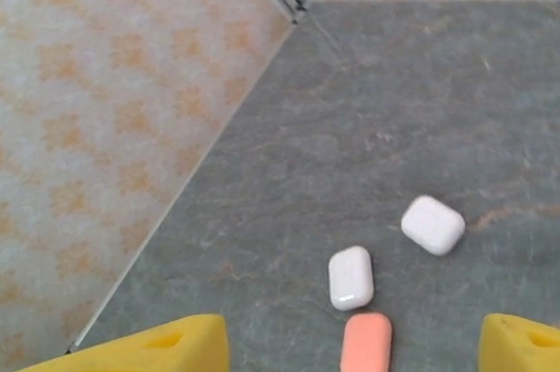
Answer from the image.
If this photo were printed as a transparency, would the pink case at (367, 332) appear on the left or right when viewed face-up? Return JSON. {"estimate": "right"}
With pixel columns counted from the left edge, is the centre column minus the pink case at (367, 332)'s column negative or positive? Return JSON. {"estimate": "negative"}
